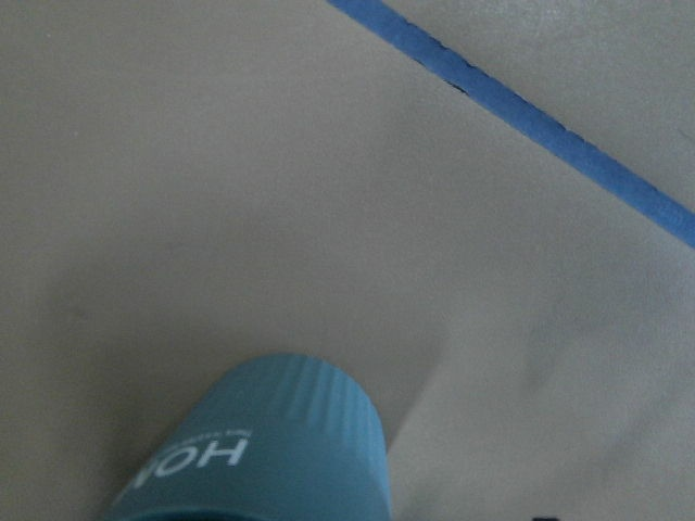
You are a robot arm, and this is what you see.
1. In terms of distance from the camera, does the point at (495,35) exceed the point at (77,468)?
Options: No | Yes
No
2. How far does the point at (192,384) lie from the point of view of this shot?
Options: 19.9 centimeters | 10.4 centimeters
19.9 centimeters
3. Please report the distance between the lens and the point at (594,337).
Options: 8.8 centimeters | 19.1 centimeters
19.1 centimeters
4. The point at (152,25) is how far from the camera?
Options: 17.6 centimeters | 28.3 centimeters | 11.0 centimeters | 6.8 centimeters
17.6 centimeters
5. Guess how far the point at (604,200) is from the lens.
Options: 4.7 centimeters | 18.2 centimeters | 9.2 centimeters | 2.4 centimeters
18.2 centimeters
